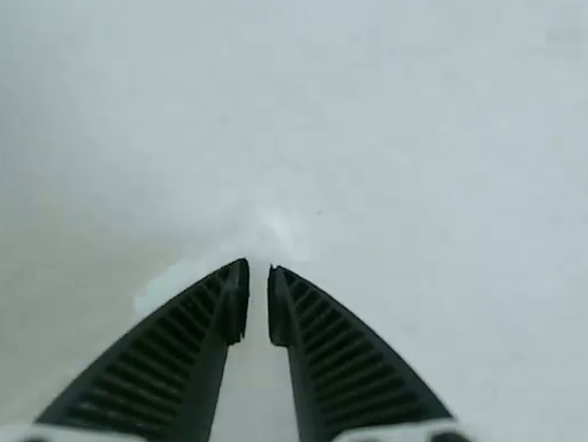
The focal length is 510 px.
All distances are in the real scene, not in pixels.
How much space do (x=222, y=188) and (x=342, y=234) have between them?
40mm

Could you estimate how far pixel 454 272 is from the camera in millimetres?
163

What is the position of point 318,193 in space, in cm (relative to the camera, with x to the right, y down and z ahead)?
(0.8, -0.9, 15.9)

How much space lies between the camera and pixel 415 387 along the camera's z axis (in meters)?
0.09

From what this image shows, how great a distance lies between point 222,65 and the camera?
15.4 cm

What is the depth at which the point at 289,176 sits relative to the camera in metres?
0.16

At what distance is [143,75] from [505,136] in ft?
0.37

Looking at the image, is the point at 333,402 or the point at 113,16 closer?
the point at 333,402

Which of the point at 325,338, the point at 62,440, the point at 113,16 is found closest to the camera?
the point at 62,440

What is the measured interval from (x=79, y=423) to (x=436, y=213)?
11.7cm

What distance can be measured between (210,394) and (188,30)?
0.10 meters

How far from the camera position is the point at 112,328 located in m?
0.17

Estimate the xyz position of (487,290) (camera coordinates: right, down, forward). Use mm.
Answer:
(61, 22, 164)

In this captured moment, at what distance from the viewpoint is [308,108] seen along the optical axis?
0.15 meters

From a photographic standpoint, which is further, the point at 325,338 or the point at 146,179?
the point at 146,179

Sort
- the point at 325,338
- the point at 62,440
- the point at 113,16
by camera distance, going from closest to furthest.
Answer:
the point at 62,440
the point at 325,338
the point at 113,16

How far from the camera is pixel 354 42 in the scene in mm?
153

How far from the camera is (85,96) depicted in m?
0.15

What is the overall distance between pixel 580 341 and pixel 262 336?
0.334 feet

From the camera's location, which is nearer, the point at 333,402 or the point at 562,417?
the point at 333,402

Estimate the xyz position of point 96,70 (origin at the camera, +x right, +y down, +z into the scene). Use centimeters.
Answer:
(-6.0, -4.5, 15.4)

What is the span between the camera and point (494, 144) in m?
0.16
